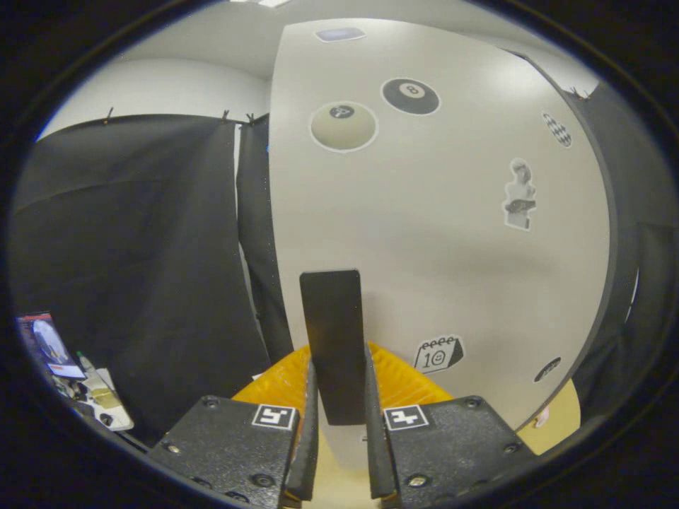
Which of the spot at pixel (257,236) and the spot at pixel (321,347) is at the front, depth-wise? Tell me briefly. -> The spot at pixel (321,347), by the look of it.
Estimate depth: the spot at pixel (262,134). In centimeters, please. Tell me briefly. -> I'd say 98.5 centimetres.
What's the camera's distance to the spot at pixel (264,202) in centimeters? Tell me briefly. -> Roughly 104.8 centimetres.
